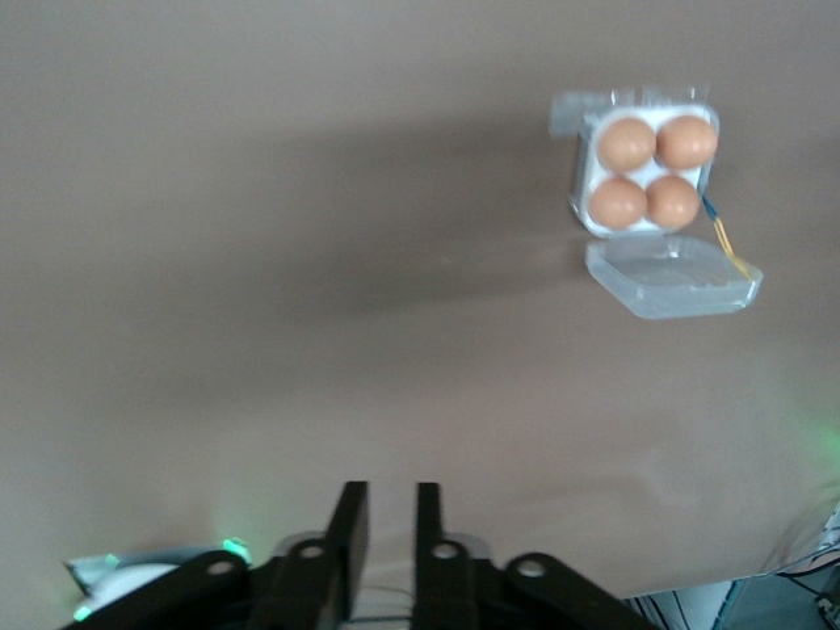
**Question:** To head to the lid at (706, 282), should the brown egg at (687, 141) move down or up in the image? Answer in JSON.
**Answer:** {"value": "down"}

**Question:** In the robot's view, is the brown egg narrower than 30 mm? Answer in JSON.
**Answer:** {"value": false}

